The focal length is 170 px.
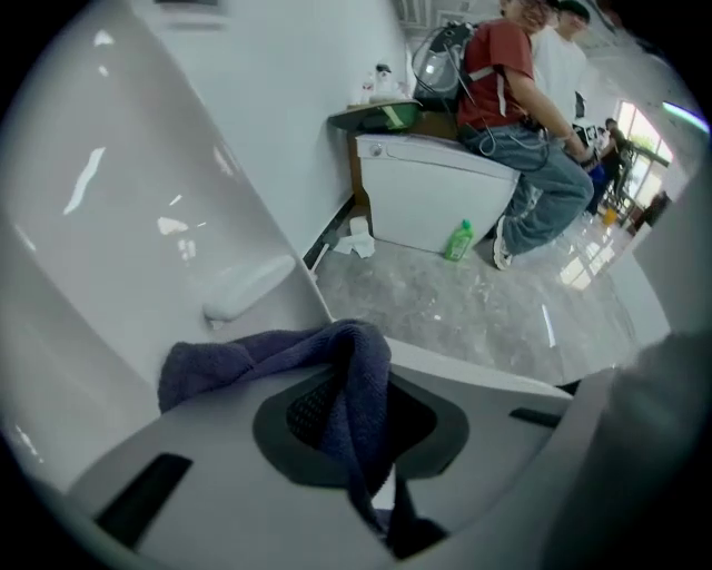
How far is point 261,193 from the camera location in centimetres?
44.5

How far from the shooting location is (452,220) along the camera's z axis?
0.639 metres

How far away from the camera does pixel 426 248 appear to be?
0.816 metres

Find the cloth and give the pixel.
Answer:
(228, 359)

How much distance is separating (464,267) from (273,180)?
882 millimetres

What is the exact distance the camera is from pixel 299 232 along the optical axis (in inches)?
26.85

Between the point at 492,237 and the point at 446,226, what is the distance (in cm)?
44.3

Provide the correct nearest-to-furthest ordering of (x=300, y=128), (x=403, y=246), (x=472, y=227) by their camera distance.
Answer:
1. (x=300, y=128)
2. (x=472, y=227)
3. (x=403, y=246)

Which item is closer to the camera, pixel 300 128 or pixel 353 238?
pixel 300 128

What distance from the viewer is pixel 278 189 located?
0.506 metres

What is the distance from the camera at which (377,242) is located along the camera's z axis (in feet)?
2.959

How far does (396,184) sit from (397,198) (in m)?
0.066

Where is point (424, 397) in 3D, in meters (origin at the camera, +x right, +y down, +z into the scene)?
(0.029, 0.051, 0.061)

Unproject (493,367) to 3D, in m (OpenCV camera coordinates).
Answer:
(0.479, 0.308, 0.453)

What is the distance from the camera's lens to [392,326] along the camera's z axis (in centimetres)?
59.9

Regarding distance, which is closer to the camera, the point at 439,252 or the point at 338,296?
the point at 338,296

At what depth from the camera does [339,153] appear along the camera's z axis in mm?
804

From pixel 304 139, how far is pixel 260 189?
1.008 feet
